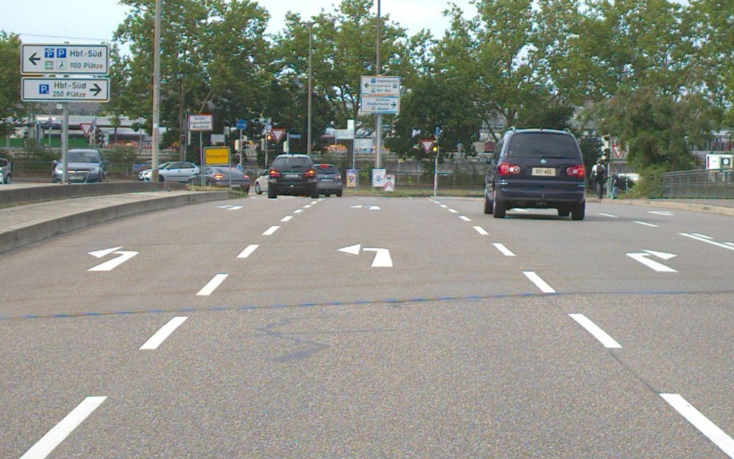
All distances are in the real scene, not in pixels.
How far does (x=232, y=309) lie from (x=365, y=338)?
2.89 m

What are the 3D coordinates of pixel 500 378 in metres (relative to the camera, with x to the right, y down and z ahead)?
(0.85, 0.94, 13.60)

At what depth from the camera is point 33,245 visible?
28671 millimetres

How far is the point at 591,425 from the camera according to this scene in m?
11.3

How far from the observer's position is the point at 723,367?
14.3 metres

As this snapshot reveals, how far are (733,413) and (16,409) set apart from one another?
4.02 metres

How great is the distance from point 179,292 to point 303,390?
7506 mm

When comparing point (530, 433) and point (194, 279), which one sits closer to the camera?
point (530, 433)

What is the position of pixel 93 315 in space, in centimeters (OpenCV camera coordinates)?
(-232, 73, 1815)

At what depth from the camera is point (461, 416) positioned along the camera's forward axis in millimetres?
11732

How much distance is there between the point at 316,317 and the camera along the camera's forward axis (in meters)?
18.0

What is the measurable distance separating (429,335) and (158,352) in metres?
2.32

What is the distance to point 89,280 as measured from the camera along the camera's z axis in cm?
2244

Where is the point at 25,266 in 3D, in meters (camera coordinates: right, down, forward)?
(-3.94, 0.42, 24.65)

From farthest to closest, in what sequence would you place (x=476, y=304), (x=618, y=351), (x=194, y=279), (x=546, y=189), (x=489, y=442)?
(x=546, y=189) > (x=194, y=279) > (x=476, y=304) > (x=618, y=351) > (x=489, y=442)

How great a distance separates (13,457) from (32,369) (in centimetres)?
391

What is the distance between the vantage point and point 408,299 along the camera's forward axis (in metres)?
19.7

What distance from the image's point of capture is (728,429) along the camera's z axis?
11262 millimetres

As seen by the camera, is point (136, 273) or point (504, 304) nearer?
point (504, 304)

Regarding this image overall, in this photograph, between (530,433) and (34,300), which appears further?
(34,300)

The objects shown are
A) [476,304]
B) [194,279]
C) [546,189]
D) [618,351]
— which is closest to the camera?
[618,351]

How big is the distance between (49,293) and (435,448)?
1044 centimetres

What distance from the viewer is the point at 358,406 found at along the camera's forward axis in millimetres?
12169
